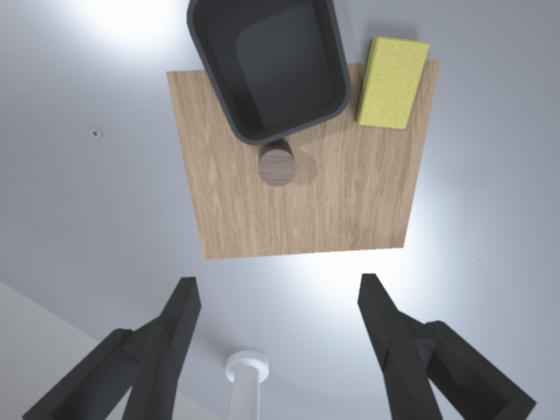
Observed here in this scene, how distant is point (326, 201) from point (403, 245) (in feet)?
0.532

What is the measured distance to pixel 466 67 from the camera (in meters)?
0.347

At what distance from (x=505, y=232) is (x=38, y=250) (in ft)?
2.526

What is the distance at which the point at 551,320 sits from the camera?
56.6 centimetres

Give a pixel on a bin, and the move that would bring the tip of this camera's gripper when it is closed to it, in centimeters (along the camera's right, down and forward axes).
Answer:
(271,63), offset (-1.0, -22.0, 19.2)

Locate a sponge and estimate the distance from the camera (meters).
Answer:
(390, 81), 0.327 meters

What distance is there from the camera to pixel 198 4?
25.5cm

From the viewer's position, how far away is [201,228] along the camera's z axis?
1.425 ft

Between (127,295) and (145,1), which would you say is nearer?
(145,1)

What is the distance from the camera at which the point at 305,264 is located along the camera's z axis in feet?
1.559

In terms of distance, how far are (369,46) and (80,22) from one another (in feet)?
1.096

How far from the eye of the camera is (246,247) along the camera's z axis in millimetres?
453

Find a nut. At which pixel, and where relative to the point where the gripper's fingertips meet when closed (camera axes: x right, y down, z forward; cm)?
(94, 134), offset (-24.5, -14.1, 22.0)

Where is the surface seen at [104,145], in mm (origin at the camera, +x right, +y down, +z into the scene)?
(-238, -87, 371)

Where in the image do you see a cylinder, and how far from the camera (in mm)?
(276, 163), 319 mm

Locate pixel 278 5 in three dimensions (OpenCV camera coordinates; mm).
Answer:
(-1, -230, 307)

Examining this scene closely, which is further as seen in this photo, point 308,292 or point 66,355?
point 66,355

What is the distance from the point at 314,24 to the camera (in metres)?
0.316

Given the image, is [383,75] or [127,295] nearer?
[383,75]

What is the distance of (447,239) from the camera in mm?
464

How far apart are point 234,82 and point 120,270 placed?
36.1cm
